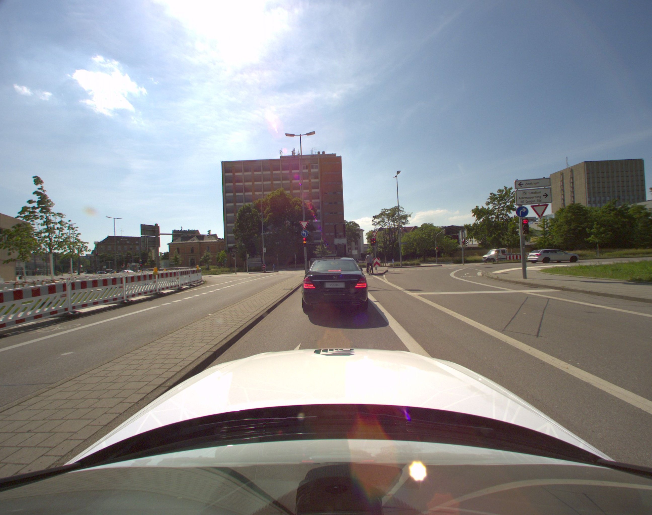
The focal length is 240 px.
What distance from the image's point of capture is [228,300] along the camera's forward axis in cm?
941

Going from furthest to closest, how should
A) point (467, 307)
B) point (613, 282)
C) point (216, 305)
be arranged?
point (613, 282), point (216, 305), point (467, 307)

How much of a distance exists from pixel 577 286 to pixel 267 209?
57.3m

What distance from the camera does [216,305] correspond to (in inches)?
326

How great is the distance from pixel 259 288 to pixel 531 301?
11.3 meters

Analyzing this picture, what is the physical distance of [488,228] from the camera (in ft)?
167

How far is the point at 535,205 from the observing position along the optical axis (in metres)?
12.7

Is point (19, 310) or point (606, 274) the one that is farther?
point (606, 274)

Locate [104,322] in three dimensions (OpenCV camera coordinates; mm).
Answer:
(-6215, 1802, 6715)

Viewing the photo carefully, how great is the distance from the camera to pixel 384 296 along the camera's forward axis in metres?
9.26

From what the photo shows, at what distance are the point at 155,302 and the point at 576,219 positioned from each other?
7396 centimetres

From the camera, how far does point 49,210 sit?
11578mm

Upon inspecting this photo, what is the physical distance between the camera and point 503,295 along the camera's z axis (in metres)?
8.82

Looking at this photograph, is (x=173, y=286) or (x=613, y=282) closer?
(x=613, y=282)

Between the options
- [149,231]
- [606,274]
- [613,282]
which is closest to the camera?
[613,282]

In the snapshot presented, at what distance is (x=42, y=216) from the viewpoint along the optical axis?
11595 mm

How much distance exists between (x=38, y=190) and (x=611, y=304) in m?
22.5

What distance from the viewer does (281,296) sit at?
8.85m

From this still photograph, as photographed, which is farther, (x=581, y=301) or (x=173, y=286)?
(x=173, y=286)

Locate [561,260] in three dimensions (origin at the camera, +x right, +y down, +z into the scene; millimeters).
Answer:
(22840, 407, 24162)

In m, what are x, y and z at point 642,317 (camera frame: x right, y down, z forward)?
(7.02, 1.37, 5.49)

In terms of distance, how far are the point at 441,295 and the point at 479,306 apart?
6.42 feet

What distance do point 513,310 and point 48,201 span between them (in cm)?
1935
